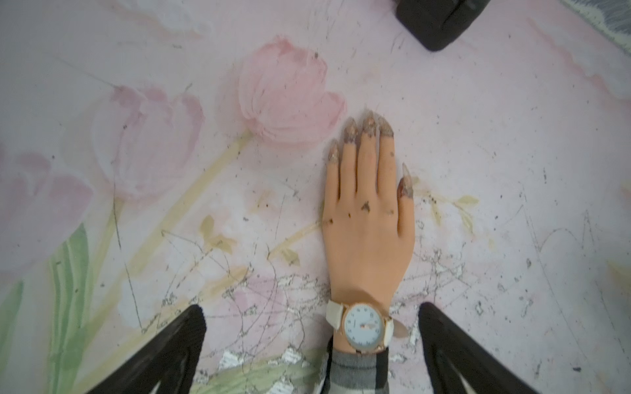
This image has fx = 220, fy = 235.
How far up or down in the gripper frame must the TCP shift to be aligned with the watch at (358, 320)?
2.9 inches down.
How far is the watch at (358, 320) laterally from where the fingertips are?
1.5 inches right.
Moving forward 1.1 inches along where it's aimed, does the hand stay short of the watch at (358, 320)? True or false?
True.
